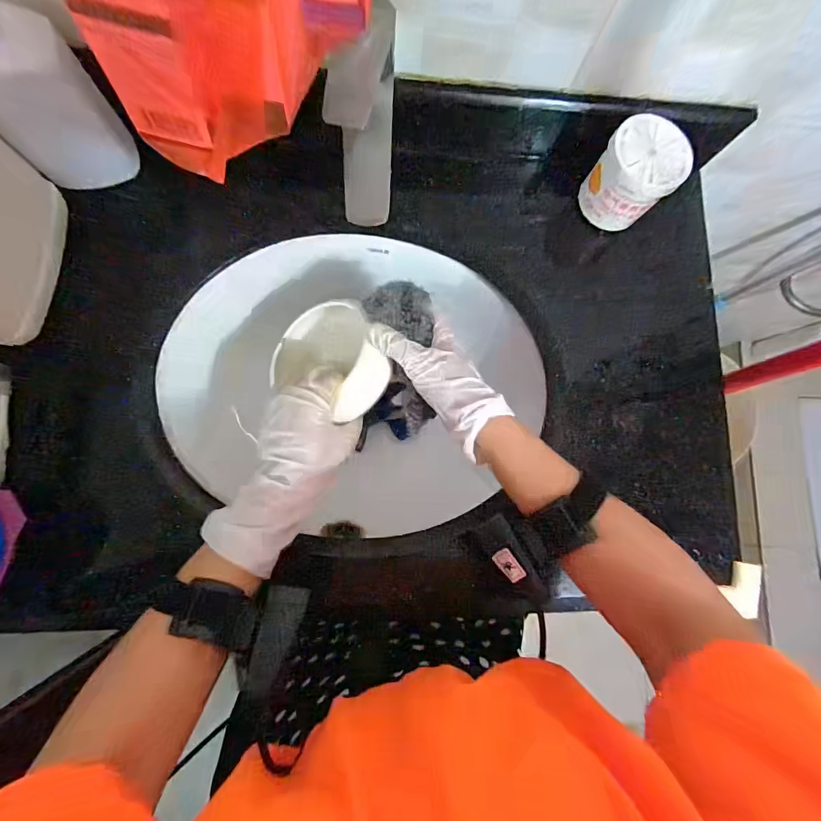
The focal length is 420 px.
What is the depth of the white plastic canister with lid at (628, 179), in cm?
43.4
